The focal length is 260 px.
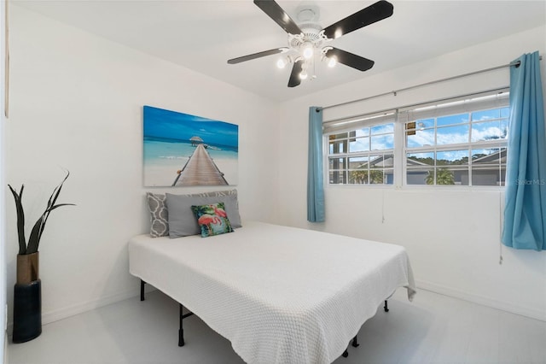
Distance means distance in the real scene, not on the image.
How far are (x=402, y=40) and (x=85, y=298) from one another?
12.0 feet

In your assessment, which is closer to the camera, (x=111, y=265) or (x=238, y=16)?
(x=238, y=16)

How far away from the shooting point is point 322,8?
1.93 metres

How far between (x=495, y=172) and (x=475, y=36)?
125cm

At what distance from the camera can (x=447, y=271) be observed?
2631mm

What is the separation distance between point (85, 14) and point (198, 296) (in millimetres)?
2307

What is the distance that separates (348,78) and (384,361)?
287cm

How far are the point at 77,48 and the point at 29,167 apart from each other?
108 centimetres

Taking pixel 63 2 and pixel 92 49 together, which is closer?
pixel 63 2

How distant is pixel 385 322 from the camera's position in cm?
211

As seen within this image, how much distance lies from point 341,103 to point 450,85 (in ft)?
3.86

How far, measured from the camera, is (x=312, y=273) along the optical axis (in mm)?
1607

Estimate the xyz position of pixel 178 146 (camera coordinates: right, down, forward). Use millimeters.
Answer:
(-1038, -390, 2873)

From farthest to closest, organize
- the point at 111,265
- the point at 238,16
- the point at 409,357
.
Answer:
the point at 111,265 → the point at 238,16 → the point at 409,357

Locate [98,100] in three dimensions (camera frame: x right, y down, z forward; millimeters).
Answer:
(-1569, -733, 2346)

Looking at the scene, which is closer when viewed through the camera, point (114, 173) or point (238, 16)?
point (238, 16)

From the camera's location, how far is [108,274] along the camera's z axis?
2.42m

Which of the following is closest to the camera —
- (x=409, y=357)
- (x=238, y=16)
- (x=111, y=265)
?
(x=409, y=357)

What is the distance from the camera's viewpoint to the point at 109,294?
95.2 inches

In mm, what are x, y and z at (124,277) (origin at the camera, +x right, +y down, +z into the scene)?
(-1430, 914, 2506)

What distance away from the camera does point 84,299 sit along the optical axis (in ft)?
7.47

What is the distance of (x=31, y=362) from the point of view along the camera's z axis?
1.64 m

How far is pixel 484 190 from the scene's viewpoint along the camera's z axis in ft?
8.25
